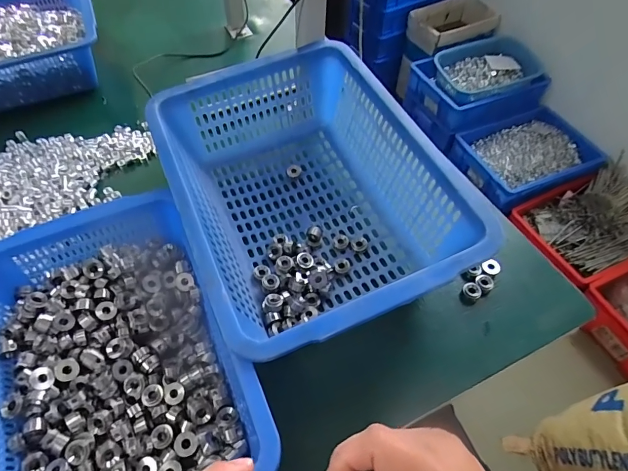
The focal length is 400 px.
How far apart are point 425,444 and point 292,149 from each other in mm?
439

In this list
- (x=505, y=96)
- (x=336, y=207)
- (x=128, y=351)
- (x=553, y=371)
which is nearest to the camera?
(x=128, y=351)

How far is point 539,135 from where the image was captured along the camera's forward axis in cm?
163.7

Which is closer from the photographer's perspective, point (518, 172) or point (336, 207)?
point (336, 207)

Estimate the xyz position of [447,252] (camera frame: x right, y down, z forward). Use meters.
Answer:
(0.144, 0.019, 0.434)

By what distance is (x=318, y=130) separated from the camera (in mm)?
588

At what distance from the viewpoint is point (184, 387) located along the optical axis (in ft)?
1.224

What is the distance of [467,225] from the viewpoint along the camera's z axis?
39.6 cm

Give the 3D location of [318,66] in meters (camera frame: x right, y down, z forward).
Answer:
(0.005, -0.229, 0.536)

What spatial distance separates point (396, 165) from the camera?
476 millimetres

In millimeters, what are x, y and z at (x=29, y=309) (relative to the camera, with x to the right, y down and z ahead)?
(-282, 73, 381)

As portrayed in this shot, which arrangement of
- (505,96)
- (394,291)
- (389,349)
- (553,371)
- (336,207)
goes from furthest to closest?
(505,96)
(553,371)
(336,207)
(389,349)
(394,291)

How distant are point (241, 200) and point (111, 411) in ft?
0.946

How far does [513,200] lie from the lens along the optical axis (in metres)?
1.411

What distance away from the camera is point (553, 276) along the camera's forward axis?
47.7 centimetres

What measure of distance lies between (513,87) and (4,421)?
180.9cm

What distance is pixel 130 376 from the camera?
0.373 metres

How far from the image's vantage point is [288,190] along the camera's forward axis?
1.805 ft

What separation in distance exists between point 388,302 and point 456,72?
156.4 cm

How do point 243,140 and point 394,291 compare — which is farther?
point 243,140

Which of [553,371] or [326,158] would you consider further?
[553,371]

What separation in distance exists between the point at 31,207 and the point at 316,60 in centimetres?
42.6

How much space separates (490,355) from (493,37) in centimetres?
170.2
